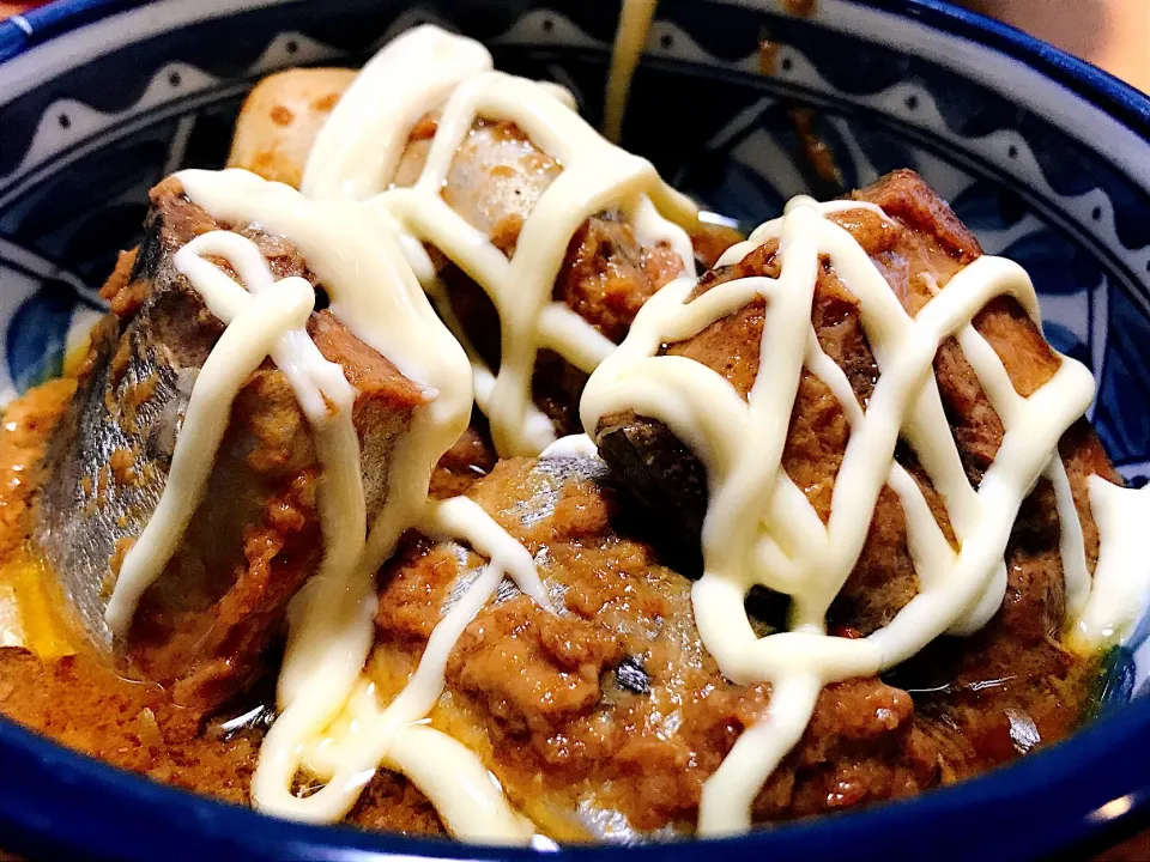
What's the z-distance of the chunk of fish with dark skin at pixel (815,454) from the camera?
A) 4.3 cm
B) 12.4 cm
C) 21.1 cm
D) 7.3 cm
B
